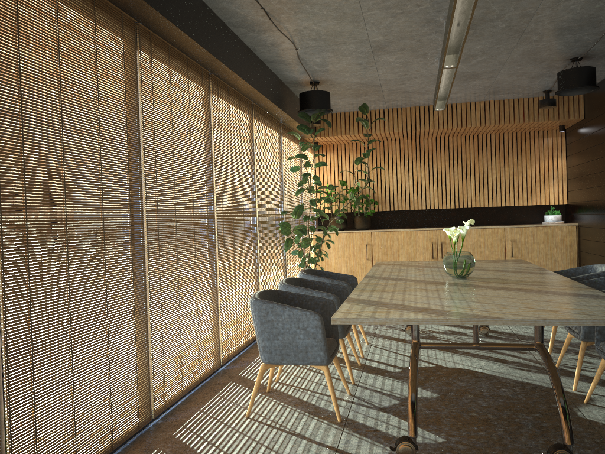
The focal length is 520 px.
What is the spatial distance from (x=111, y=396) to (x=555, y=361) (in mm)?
4242

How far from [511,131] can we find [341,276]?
5.65 metres

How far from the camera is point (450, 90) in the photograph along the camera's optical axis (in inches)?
227

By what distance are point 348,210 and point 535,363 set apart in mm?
6069

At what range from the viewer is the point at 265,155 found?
7.33 m

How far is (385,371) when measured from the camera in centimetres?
517

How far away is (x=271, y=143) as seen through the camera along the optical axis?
25.1ft

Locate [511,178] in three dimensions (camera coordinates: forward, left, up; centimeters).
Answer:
(1023, -408, 95)

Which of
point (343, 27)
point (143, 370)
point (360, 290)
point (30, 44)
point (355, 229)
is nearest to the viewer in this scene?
point (30, 44)

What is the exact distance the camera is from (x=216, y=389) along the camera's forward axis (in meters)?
4.79

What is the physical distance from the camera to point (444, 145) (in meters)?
10.5

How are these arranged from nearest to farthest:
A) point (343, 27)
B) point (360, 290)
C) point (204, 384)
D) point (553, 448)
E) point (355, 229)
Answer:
point (553, 448), point (360, 290), point (204, 384), point (343, 27), point (355, 229)

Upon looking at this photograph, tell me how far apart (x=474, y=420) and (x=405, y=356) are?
182cm

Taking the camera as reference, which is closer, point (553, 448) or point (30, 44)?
point (30, 44)

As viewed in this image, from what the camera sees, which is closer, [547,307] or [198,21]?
[547,307]

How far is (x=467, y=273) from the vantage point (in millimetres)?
4783

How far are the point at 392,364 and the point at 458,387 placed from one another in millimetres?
909

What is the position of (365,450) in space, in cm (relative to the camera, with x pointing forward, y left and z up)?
(343, -41, -146)

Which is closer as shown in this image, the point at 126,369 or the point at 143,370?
the point at 126,369

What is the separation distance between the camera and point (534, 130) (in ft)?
33.0

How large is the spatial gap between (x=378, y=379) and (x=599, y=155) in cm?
578

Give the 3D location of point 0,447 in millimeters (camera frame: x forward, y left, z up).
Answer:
(2556, 1471, -1076)

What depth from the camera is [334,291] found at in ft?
17.8
